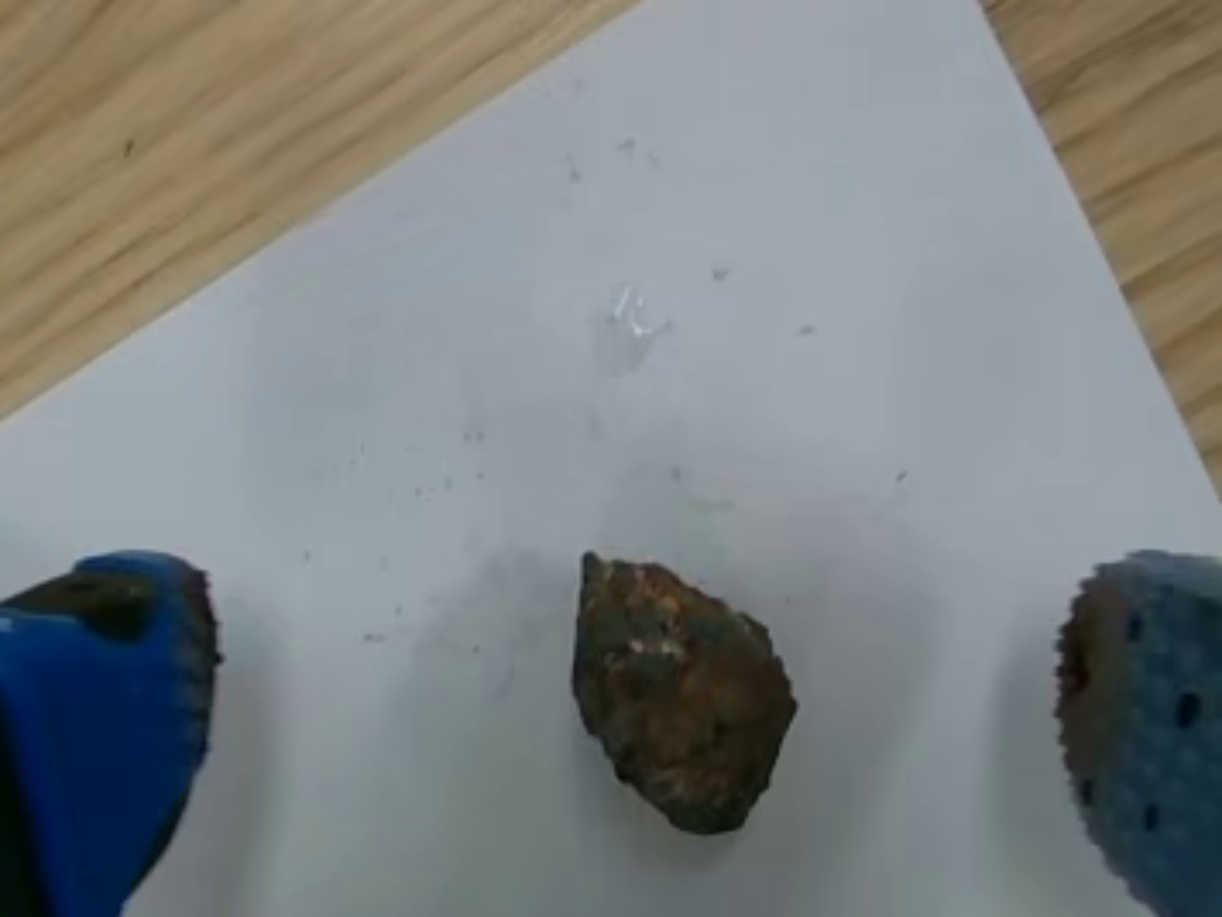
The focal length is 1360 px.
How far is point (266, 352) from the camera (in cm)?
12.6
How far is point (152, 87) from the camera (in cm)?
12.1
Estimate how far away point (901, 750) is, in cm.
13.6
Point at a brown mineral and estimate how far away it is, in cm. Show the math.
Location: (681, 692)
Opposite edges: (574, 641), (777, 757)
Apparent size = √((777 − 574)² + (757 − 641)²) = 234 px
Real size ≈ 2.1 cm
Depth = focal length × real size ÷ apparent size = 1360 × 2.1 ÷ 234 = 12.2 cm
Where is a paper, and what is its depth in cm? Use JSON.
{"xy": [791, 218], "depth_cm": 12.3}
